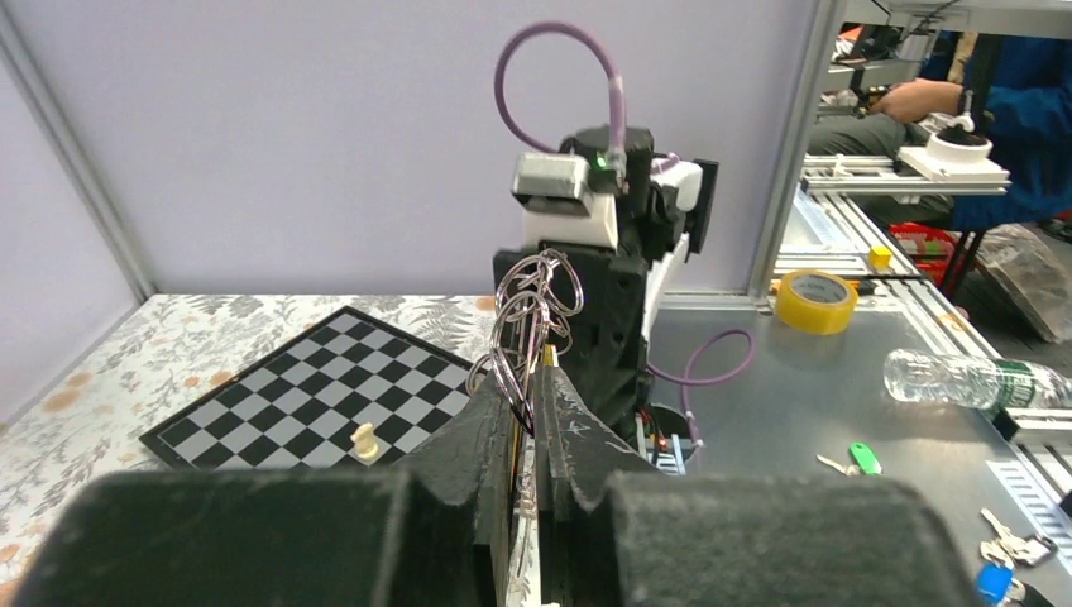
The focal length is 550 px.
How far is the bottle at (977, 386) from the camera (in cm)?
67.1
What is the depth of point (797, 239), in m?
1.01
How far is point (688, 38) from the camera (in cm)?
67.4
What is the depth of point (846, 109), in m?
1.41
